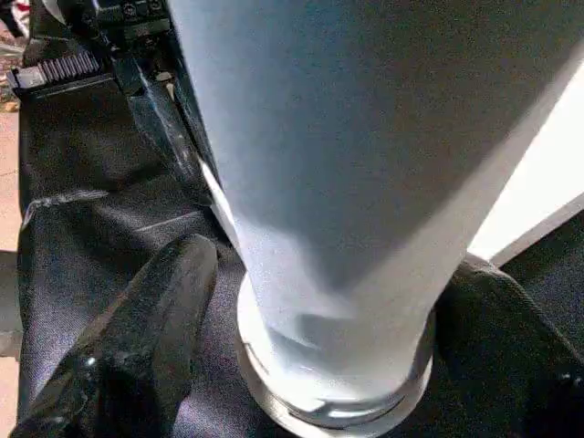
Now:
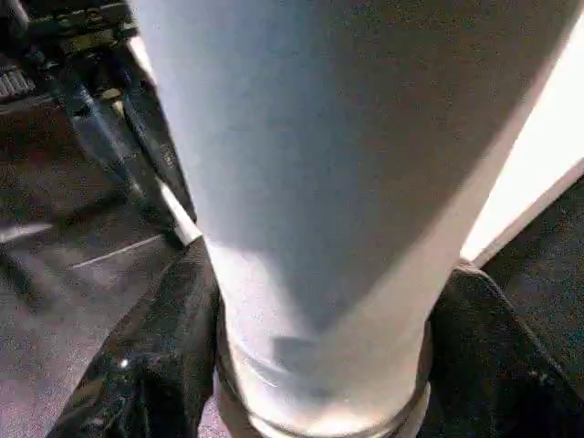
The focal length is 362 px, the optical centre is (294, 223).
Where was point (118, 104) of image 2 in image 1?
[169, 86]
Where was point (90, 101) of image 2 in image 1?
[145, 83]
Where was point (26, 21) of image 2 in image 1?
[97, 9]
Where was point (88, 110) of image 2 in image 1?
[143, 91]
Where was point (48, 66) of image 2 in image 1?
[112, 49]
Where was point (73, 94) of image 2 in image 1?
[131, 76]
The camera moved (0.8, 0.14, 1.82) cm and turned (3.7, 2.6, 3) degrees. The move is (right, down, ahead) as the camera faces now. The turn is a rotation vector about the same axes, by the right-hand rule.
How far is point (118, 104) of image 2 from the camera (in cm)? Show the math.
Same point in image 1: (169, 86)
Lens distortion: small
With the camera's turn undone = (169, 86) rotated by (-3.7, -2.6, -3) degrees = (147, 117)
Shift in x = 147 − 118 = 29 px
Pixels from centre = 147 − 294 = -147 px
Depth = (focal length × move right − pixels from centre × move ahead) / shift = (362 × 0.8 − (-147) × 1.82) / 29 = (289.6 − (-267.54)) / 29 = 557.14 / 29 = 19.2 cm
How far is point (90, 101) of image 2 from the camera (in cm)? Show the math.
Same point in image 1: (145, 83)
Lens distortion: small
With the camera's turn undone = (145, 83) rotated by (-3.7, -2.6, -3) degrees = (122, 115)
Shift in x = 122 − 90 = 32 px
Pixels from centre = 122 − 294 = -172 px
Depth = (focal length × move right − pixels from centre × move ahead) / shift = (362 × 0.8 − (-172) × 1.82) / 32 = (289.6 − (-313.04)) / 32 = 602.64 / 32 = 18.8 cm
